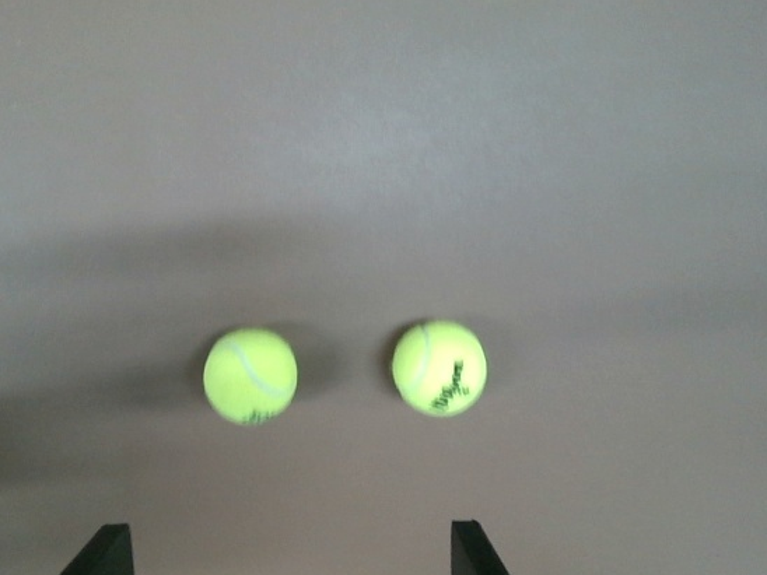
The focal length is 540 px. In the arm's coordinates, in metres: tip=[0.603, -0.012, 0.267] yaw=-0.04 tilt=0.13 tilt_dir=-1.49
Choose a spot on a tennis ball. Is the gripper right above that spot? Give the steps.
Tennis ball: at (251, 364)
Going straight down, the gripper lands at: (304, 329)
Offset right in the picture ≈ -0.036 m
Offset up in the picture ≈ -0.010 m
Picture right, in the arm's axes = (cos(yaw), sin(yaw)) = (cos(-0.04), sin(-0.04)) = (0.999, -0.040)
Picture up, in the arm's axes = (-sin(yaw), cos(yaw)) = (0.040, 0.999)
Move = offset right · picture right + offset up · picture up = -0.036 · (0.999, -0.040) + (-0.010) · (0.040, 0.999) = (-0.036, -0.009) m
New position = tip + move = (0.603, -0.012) + (-0.036, -0.009) = (0.567, -0.021) m
Distance to move = √((-0.036)² + (-0.009)²) = 0.037 m
Lined up (within 0.02 m)? 0.037 ≥ 0.02, so no
